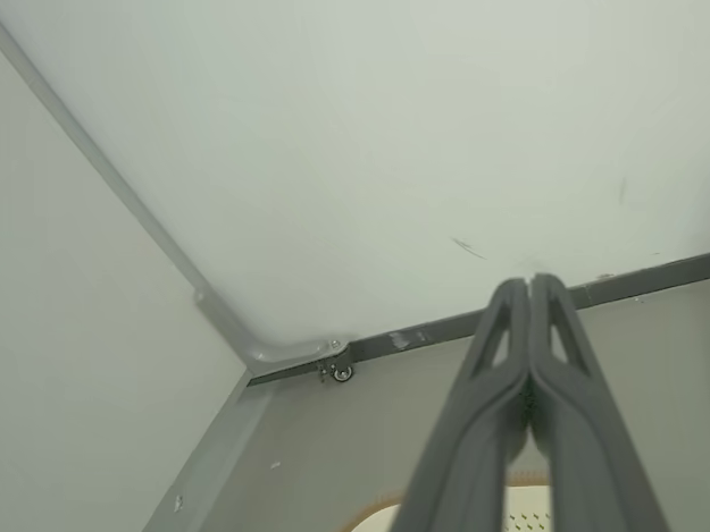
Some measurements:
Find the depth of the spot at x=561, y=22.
66.4cm
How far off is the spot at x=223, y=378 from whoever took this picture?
110.9cm
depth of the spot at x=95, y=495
86.0cm
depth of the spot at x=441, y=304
99.6cm
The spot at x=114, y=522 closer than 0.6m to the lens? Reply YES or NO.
NO
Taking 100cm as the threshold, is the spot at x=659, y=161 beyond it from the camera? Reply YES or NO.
NO
